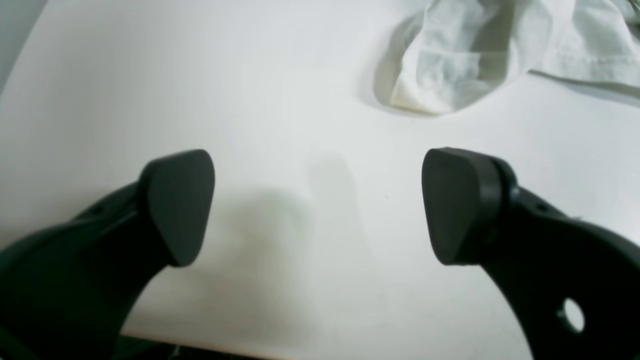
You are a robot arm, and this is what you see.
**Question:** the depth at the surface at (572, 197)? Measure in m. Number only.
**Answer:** 0.163

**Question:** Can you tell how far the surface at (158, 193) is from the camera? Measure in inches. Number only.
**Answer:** 2.8

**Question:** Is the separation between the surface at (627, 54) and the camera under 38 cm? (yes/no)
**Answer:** Yes

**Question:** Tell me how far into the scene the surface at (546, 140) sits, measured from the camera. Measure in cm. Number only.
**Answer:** 17.5

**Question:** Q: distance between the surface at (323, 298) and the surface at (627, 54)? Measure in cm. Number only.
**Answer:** 26.6

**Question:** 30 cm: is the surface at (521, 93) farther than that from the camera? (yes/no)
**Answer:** No

